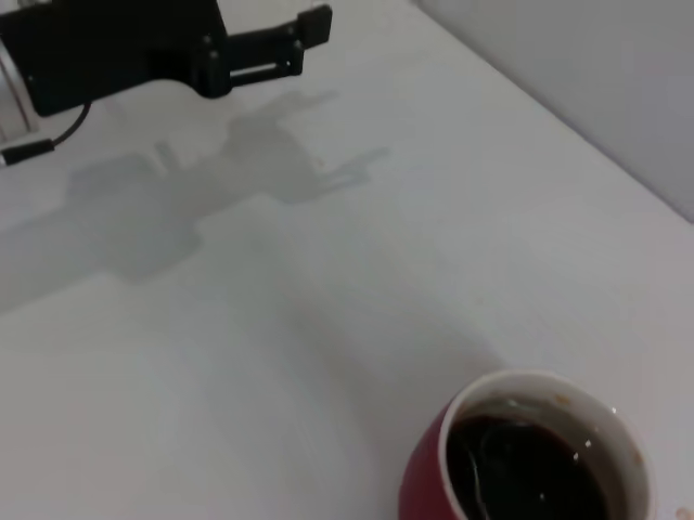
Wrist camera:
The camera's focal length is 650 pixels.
The camera is separated from pixel (319, 480) by 31.1 cm.
Of pixel (64, 352) and pixel (567, 64), the lower depth value goes to pixel (64, 352).
Measured from the camera, pixel (336, 119) sits behind pixel (214, 249) by 7.5 cm.
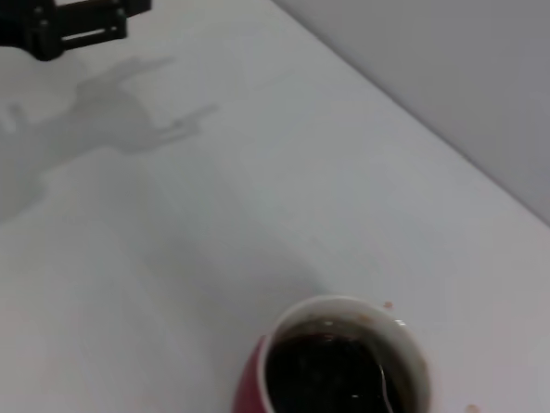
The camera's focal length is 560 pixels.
The camera is separated from pixel (39, 368) by 31.1 cm.
Of pixel (422, 246) and pixel (353, 41), the lower depth value goes to pixel (422, 246).
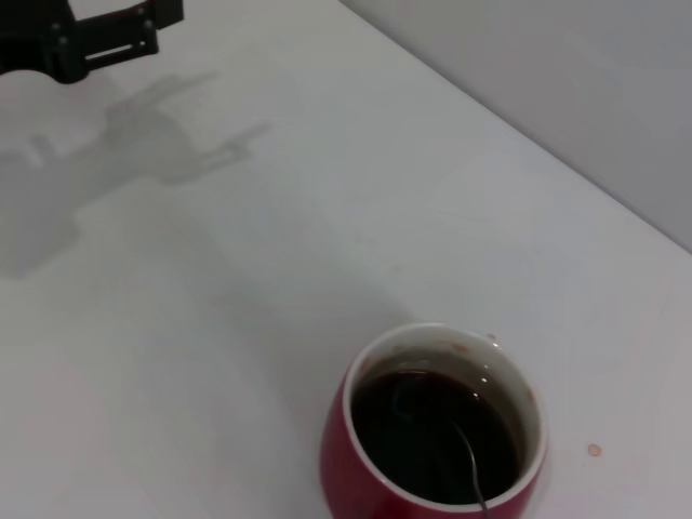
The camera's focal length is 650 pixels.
The camera is separated from pixel (491, 40) by 43.5 cm.
Of pixel (414, 66) and pixel (320, 253), the lower depth value goes to pixel (320, 253).
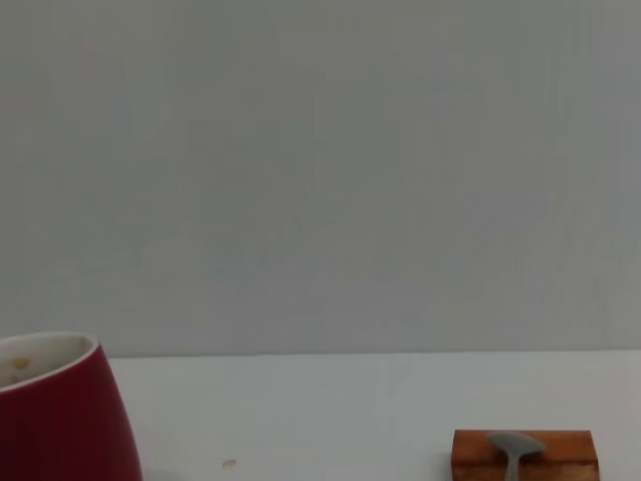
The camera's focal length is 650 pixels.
The camera is separated from pixel (573, 216) by 42.7 cm.
Of pixel (125, 457) and pixel (230, 41), the lower depth value goes to pixel (125, 457).
